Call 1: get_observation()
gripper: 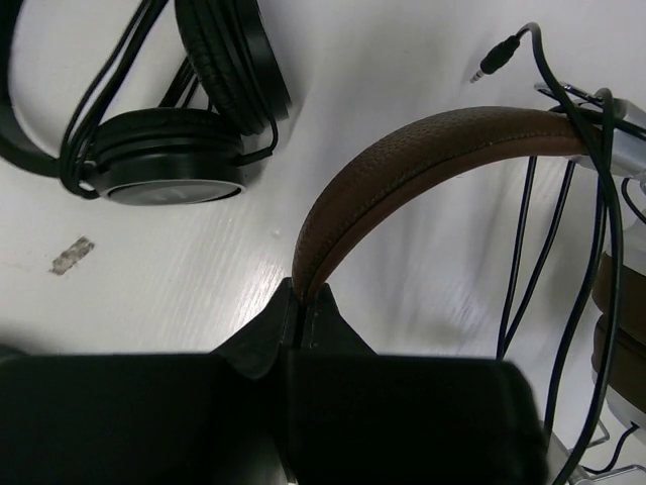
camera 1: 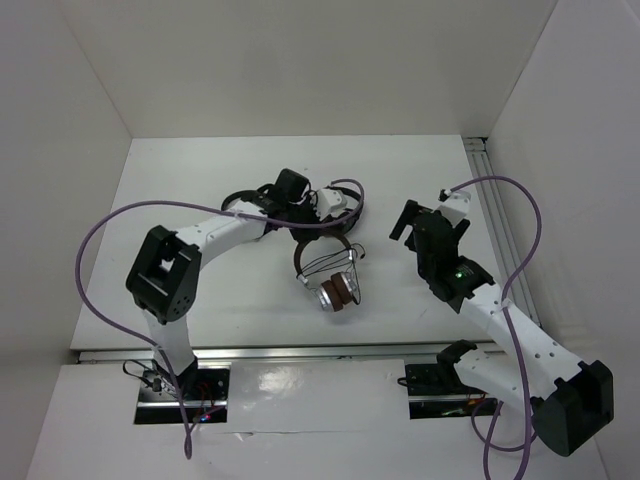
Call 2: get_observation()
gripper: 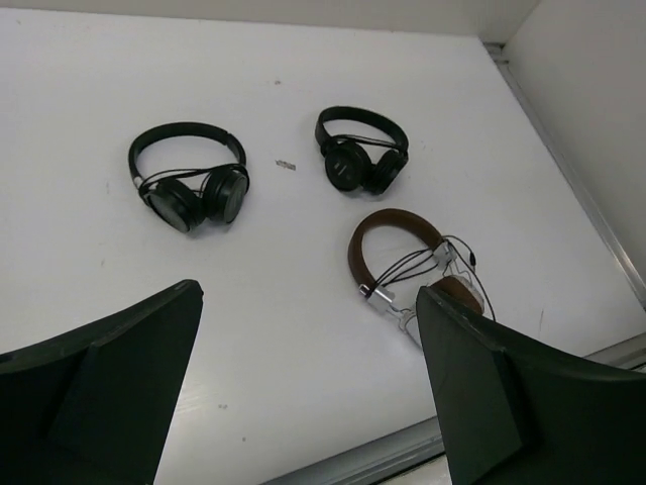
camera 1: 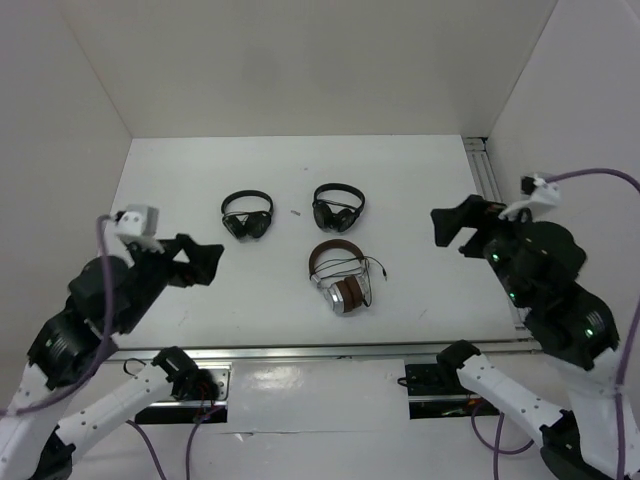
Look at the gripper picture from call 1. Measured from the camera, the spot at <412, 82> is 21.6cm away.
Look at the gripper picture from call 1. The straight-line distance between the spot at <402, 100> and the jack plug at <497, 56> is 5.2cm.
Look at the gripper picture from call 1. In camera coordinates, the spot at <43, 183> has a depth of 22.6cm.
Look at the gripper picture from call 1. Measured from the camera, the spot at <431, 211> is 22.6cm away.
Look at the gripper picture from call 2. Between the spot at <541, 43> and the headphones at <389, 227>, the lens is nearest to the headphones at <389, 227>.
